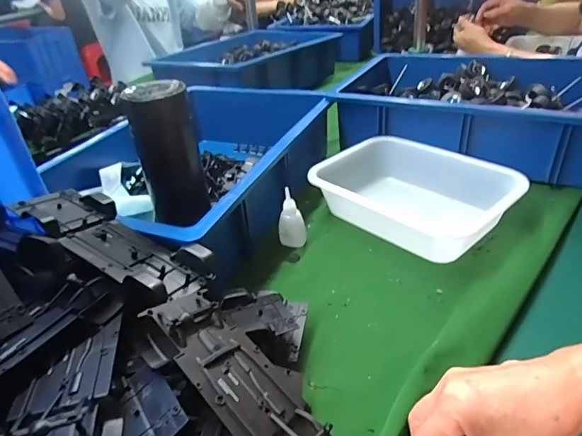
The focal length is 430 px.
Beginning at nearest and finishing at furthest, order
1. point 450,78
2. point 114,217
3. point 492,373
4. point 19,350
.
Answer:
point 492,373 → point 19,350 → point 114,217 → point 450,78

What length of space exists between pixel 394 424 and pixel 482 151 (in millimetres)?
483

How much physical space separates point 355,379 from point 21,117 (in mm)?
896

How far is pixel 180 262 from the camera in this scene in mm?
408

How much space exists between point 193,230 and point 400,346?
0.757 ft

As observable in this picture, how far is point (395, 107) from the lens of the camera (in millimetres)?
664

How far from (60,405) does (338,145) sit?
1.982ft

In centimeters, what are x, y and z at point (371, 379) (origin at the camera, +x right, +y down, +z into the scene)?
(7.3, 14.7, 39.3)

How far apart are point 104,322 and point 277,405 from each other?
0.519 ft

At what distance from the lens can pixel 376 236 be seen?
1.876 feet

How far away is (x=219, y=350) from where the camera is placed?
1.092ft

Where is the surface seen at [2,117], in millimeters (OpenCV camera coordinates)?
(-271, -94, 407)

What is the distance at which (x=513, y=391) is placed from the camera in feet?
0.90

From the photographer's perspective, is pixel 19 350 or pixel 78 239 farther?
pixel 78 239

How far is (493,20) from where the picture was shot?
3.495ft

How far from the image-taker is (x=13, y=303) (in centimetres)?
34.5

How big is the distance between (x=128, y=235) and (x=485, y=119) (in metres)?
0.50

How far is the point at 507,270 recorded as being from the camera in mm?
446

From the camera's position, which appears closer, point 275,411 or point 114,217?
point 275,411

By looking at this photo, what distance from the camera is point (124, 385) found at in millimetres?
324

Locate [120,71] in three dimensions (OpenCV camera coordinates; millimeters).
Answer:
(-617, -528, 1564)

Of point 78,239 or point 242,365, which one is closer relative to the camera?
point 242,365

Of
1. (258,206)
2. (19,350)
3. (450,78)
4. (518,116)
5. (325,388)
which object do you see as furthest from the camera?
(450,78)
